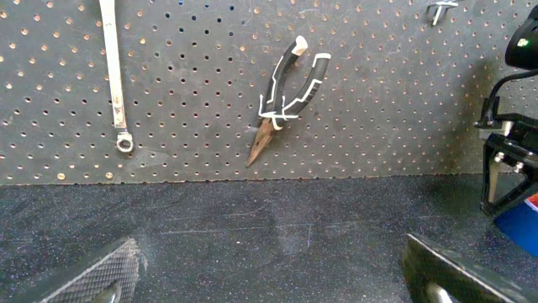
The lateral offset of the pegboard at (383, 125) from the gripper fingertips is fifteen centimetres to the right.
The Euclidean distance from the gripper fingertips to the pliers at (277, 112) is twenty-four centimetres.
Along the tool axis, the pegboard at (383, 125) sits beyond the tool tip by twenty-nine centimetres.
